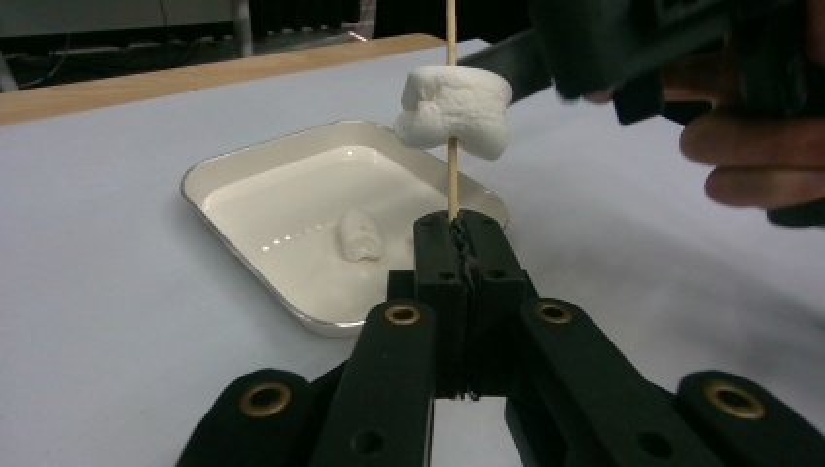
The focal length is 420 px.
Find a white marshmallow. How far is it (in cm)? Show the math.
Location: (358, 236)
Edge pixels: (339, 242), (378, 229)
Apparent span = √((378 − 339)² + (242 − 229)²) = 41 px
Actual span ≈ 2.4 cm
Depth = focal length × actual span ÷ apparent span = 420 × 2.4 ÷ 41 = 24.6 cm
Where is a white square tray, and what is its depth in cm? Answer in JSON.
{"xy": [273, 191], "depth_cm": 26.2}
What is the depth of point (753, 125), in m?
0.15
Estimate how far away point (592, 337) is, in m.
0.07
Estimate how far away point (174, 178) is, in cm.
26.1
